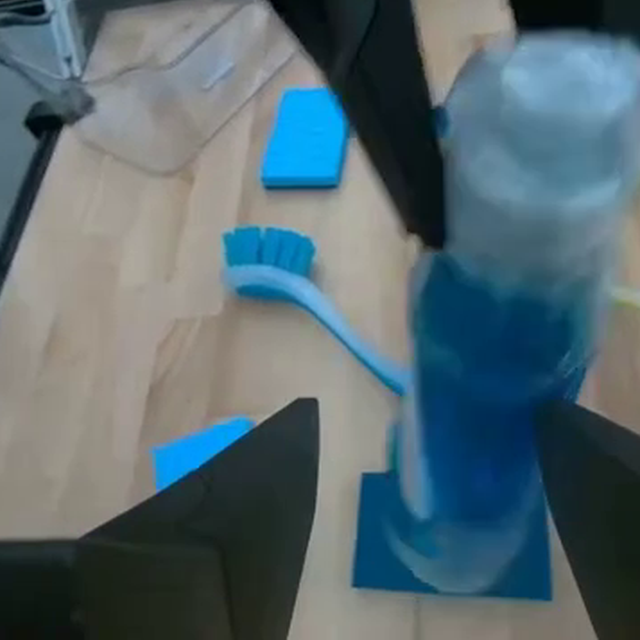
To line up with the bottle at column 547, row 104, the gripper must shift right.
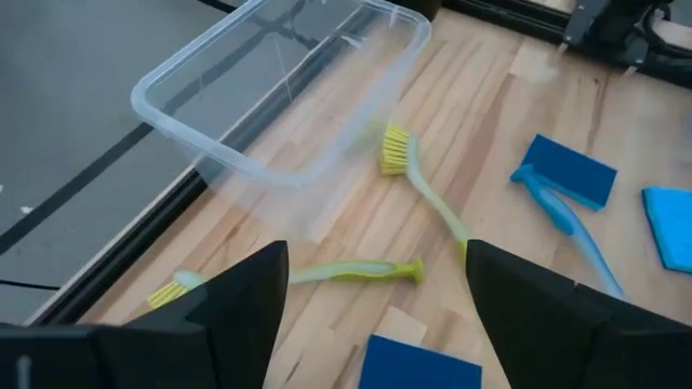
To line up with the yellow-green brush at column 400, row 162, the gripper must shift right.
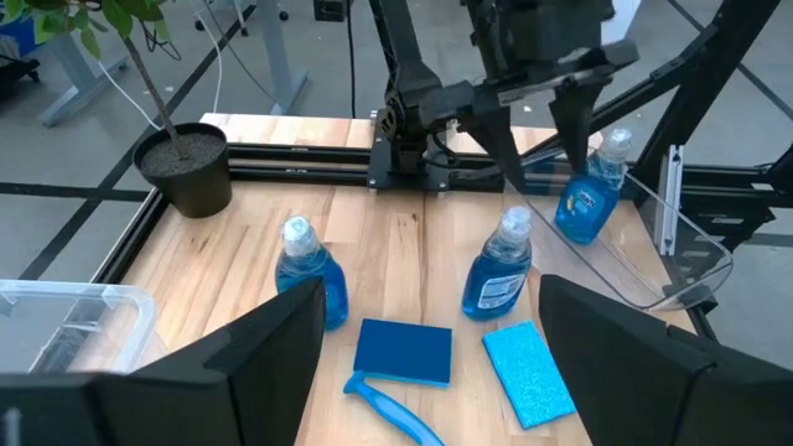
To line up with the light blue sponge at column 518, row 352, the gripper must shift right.
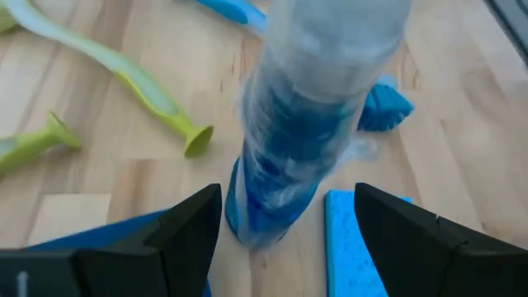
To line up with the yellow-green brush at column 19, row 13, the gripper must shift left.
